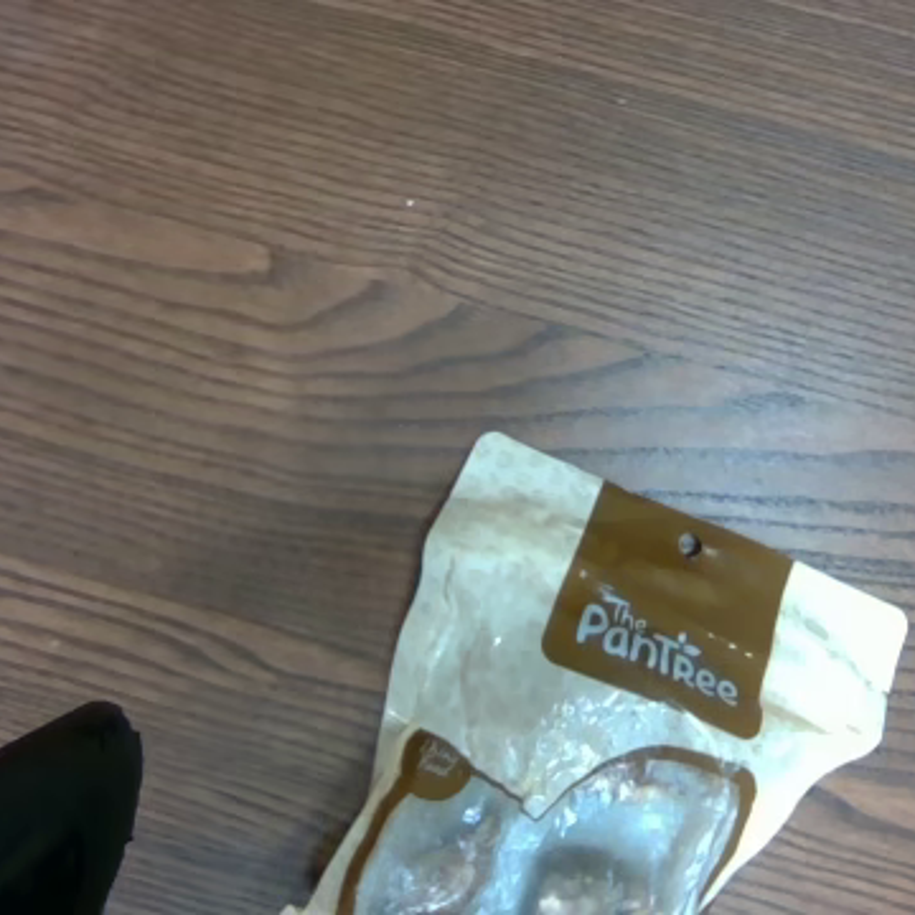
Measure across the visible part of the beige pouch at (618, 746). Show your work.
True span ~ 13.6 cm
Opposite edges: (391, 671), (794, 805)
Span in the image = sqrt((794 - 391)**2 + (805 - 671)**2) = 425 px
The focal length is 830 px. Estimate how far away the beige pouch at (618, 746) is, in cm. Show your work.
Distance = focal length * true span / span in the image = 830 * 13.6 / 425 = 26.6 cm
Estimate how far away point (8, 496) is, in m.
0.275
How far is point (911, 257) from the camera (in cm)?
29.1
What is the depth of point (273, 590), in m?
0.275
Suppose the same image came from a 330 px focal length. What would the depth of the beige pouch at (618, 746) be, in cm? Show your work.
Distance = focal length * true span / span in the image = 330 * 13.6 / 425 = 10.6 cm
